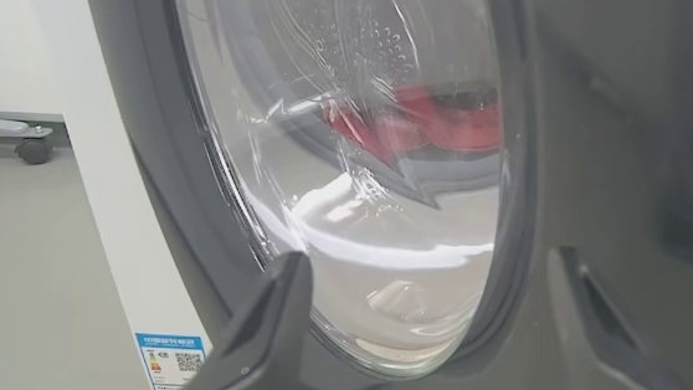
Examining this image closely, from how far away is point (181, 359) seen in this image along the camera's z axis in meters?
0.579

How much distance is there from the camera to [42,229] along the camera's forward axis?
2.852ft

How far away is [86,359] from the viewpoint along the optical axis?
0.671 metres

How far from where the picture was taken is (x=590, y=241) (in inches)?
4.54

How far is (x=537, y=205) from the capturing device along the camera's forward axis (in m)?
0.127

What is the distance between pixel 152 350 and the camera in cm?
57.8

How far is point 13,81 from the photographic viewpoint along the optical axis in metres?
1.071
